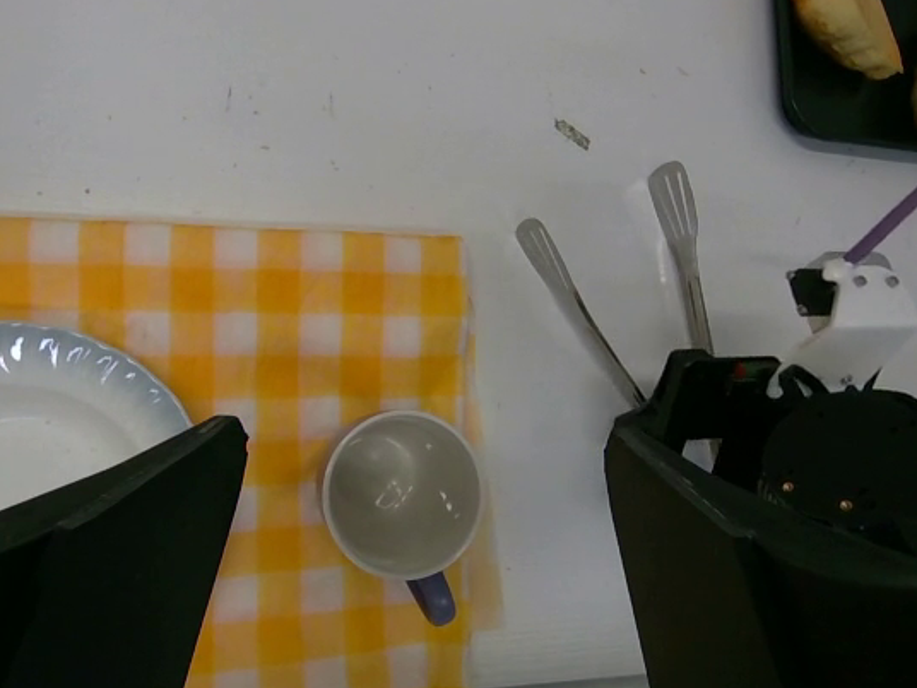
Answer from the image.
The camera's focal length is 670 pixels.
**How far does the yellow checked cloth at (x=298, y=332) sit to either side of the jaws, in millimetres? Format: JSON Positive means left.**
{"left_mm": 85}

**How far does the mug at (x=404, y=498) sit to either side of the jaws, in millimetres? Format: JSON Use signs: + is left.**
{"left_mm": 20}

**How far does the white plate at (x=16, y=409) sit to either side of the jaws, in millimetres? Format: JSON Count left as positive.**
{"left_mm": 227}

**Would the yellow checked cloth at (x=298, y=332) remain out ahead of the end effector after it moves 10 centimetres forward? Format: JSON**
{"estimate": true}

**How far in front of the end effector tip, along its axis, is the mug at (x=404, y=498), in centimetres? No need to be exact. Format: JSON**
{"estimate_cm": 10}

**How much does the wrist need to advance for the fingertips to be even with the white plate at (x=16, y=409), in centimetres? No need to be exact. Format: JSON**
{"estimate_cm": 12}

